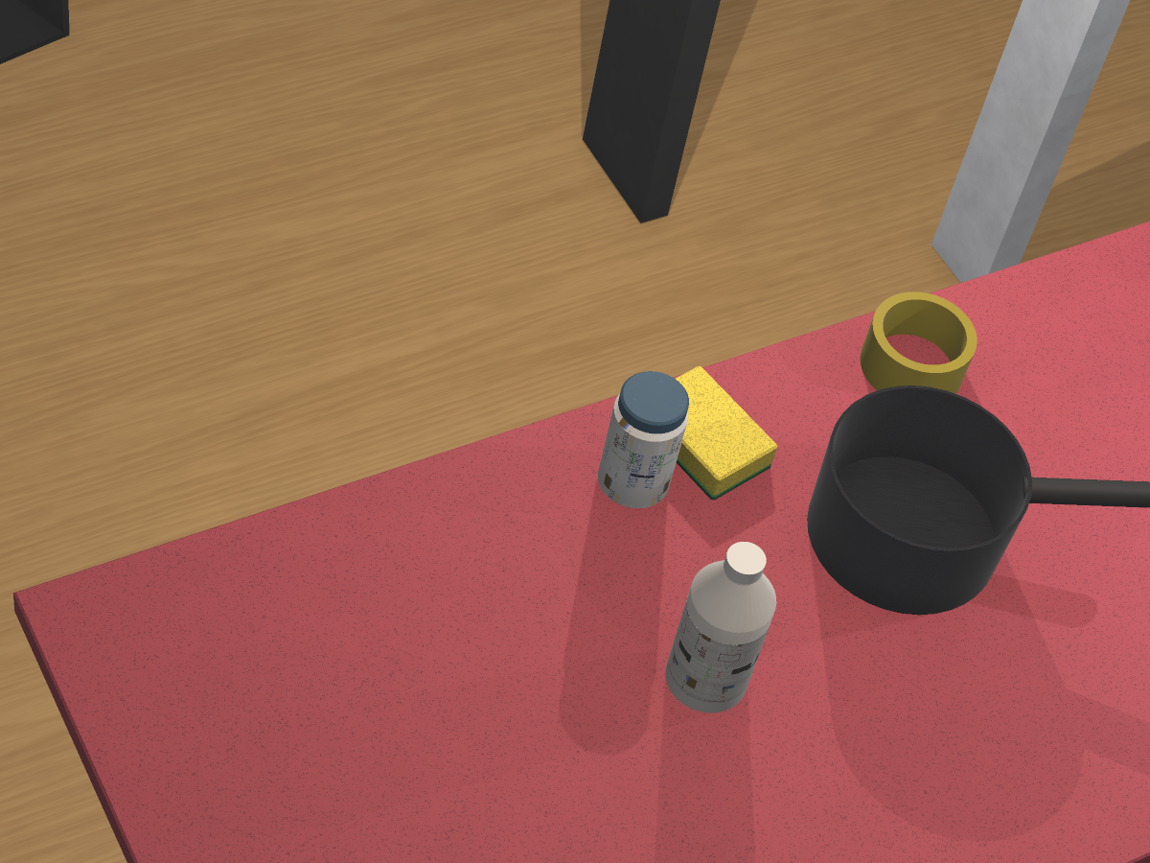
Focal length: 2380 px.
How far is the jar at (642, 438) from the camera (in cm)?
193.0
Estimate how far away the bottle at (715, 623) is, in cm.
182.0
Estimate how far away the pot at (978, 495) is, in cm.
200.3
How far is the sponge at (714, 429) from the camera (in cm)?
209.7
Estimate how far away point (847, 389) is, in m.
2.112
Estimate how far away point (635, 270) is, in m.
3.451
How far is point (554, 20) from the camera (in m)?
3.761
